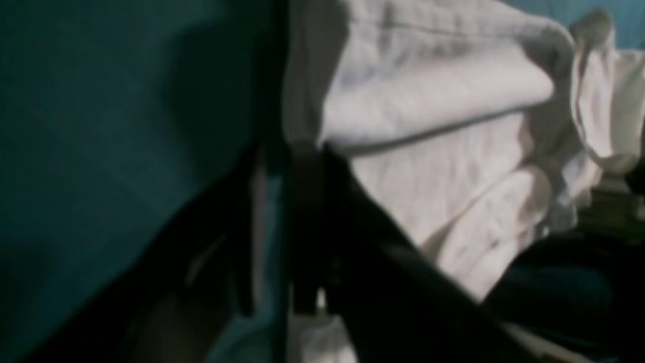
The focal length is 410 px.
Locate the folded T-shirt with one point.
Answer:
(432, 103)

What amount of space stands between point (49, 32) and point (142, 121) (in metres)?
0.033

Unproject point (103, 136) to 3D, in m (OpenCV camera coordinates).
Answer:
(-0.064, -0.013, 0.115)

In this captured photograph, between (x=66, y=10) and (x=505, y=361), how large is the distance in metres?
0.124

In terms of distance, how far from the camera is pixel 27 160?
0.101 m

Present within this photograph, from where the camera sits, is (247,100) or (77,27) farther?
(247,100)

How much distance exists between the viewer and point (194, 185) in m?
0.141

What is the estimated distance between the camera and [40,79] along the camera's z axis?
3.97 inches

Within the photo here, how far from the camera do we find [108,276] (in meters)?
0.122

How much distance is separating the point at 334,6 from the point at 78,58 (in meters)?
0.083

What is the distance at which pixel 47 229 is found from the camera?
0.351 feet

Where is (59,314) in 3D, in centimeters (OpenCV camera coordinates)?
(-7.8, 3.9, 11.2)

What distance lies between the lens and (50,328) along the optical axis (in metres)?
0.111

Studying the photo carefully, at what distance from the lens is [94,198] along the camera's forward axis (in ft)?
0.379

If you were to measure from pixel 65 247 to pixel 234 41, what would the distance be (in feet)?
0.288

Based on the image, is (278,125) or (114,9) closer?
(114,9)

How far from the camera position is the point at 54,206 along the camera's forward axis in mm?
108
